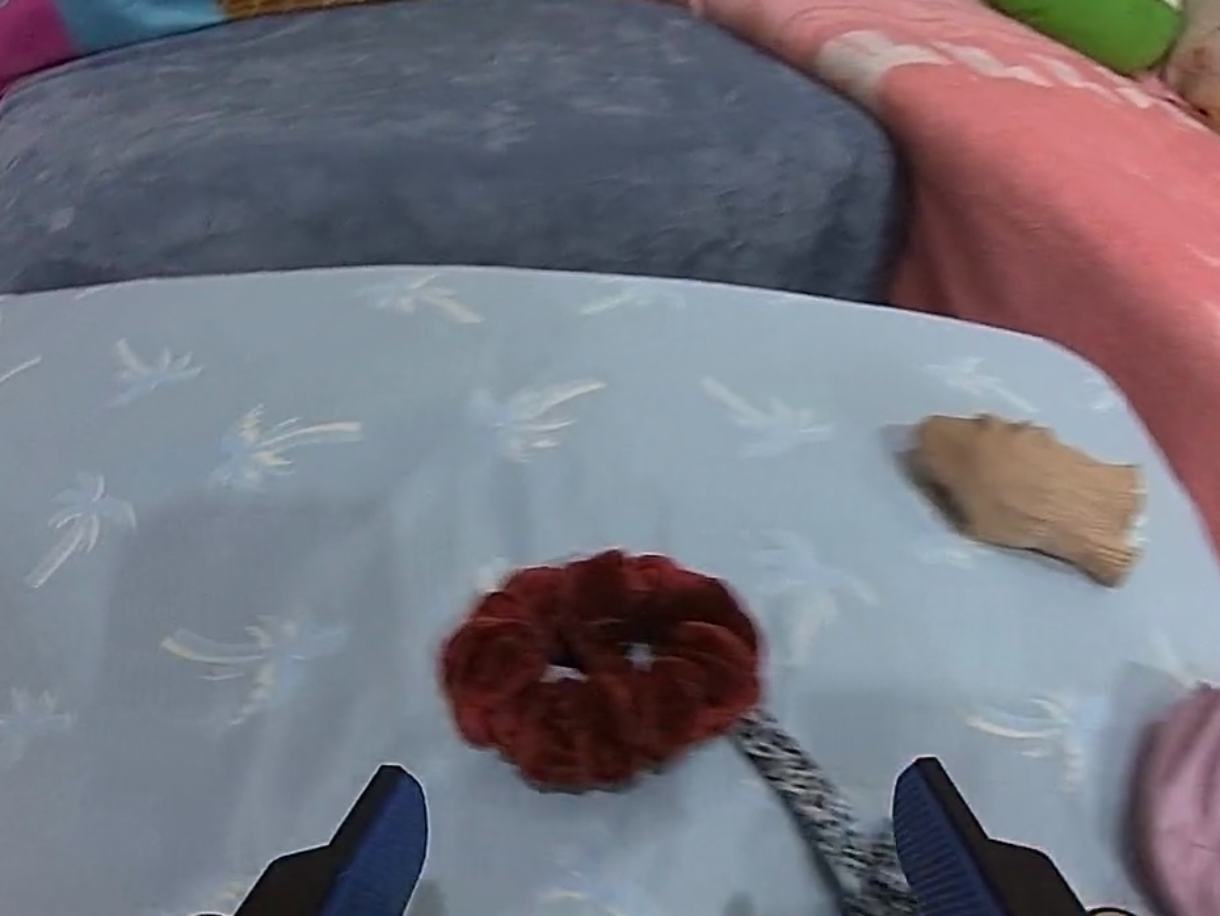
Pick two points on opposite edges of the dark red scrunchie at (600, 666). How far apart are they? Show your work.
Actual size ≈ 6.2 cm
Edges: (576, 560), (627, 784)
Apparent size = √((627 - 576)² + (784 - 560)²) = 230 px
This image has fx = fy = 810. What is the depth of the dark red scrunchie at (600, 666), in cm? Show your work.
Depth = focal length × actual size / apparent size = 810 × 6.2 / 230 = 21.8 cm
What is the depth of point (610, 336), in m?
0.321
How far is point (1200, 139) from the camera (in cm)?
68.3
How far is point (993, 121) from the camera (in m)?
0.503
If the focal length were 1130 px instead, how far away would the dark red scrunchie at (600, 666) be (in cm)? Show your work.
Depth = focal length × actual size / apparent size = 1130 × 6.2 / 230 = 30.5 cm
